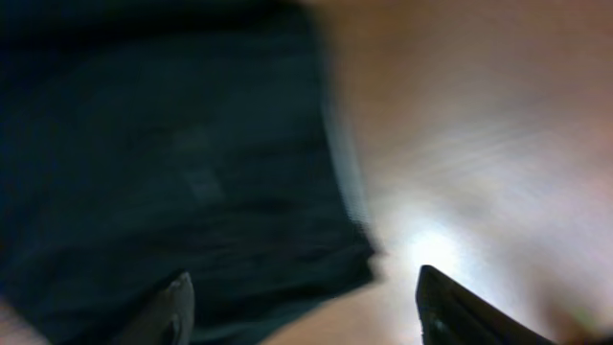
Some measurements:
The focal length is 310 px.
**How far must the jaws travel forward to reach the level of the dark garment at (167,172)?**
~130 millimetres

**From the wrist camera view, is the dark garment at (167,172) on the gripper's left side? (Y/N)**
Y

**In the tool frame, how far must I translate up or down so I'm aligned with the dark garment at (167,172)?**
26 millimetres down

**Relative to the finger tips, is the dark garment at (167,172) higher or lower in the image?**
higher

